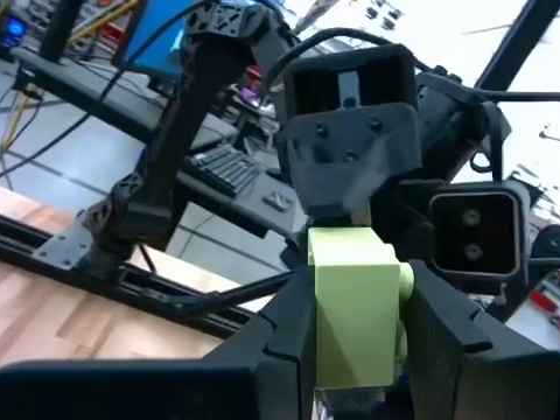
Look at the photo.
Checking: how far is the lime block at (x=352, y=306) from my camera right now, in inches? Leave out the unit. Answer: 3.4
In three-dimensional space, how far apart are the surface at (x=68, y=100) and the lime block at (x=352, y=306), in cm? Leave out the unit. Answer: 107.9
